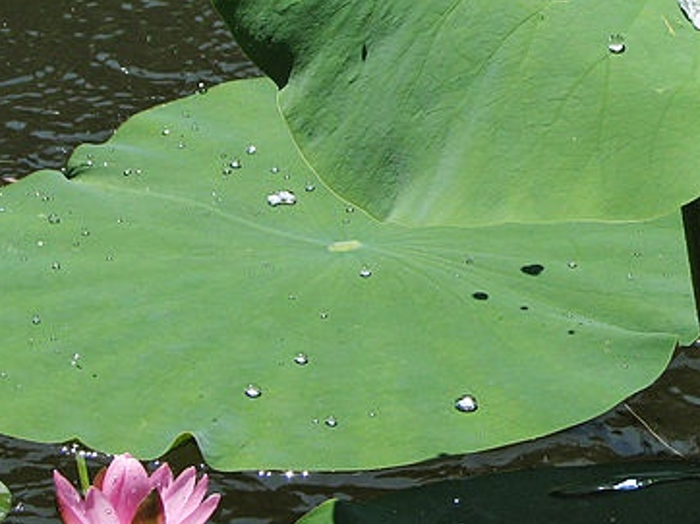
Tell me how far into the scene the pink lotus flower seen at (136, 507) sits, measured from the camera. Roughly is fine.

The pink lotus flower seen at (136, 507) sits about 129 centimetres away.

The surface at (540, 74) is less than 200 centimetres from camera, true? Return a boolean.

true

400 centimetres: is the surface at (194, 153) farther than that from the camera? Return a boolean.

false

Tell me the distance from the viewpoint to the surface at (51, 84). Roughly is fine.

Roughly 184 centimetres from the viewpoint.

